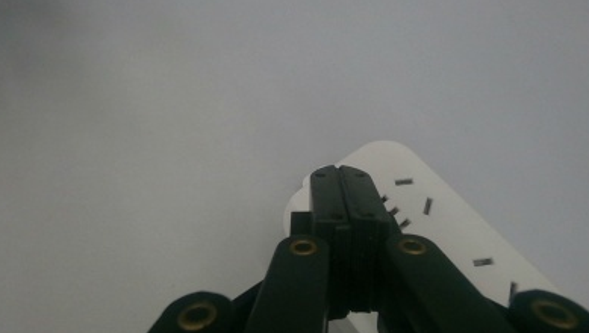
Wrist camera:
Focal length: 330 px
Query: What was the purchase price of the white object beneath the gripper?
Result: The purchase price cannot be determined from the photo.
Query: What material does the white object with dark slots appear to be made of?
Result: White plastic, it appears.
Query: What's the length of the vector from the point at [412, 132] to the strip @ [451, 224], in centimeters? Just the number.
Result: 7.4
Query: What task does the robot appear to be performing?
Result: The gripper appears to be positioned over a white power strip, possibly to manipulate it, although the exact task is uncertain.
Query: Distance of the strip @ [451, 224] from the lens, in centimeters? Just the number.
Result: 12.8
